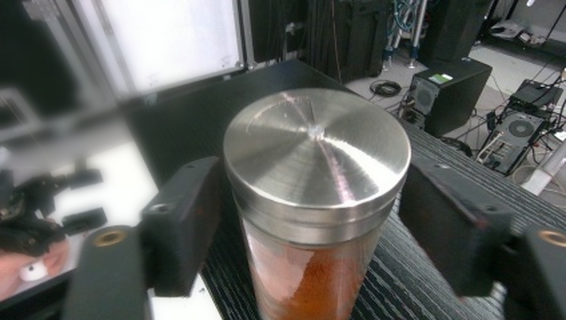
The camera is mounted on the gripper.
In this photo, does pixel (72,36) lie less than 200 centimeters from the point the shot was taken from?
Yep
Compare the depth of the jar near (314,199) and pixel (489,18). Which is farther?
That would be pixel (489,18).
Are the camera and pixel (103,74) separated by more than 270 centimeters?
Nope
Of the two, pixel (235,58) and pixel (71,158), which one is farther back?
The farther one is pixel (235,58).
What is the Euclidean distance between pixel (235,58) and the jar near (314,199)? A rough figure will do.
I get 211 centimeters.
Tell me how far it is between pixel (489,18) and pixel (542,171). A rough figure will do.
My estimate is 184 centimeters.
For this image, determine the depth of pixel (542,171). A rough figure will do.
132 centimeters from the camera.
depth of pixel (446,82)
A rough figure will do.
Roughly 136 centimeters.
